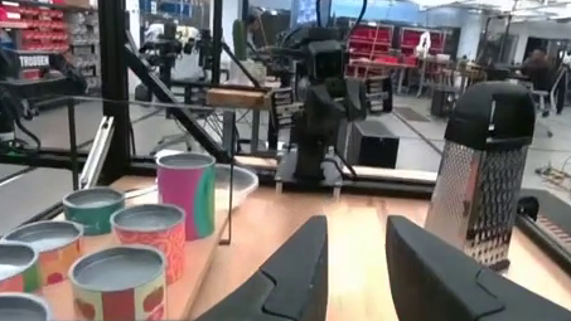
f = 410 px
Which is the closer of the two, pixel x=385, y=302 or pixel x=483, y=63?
pixel x=385, y=302
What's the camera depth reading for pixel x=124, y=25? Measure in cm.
73.6
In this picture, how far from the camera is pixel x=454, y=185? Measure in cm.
47.2
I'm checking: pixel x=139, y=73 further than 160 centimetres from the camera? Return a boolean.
false
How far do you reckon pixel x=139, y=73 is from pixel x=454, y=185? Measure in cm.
57.1
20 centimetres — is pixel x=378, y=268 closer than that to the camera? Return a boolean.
false
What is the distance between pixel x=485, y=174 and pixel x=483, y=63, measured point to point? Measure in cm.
507.6
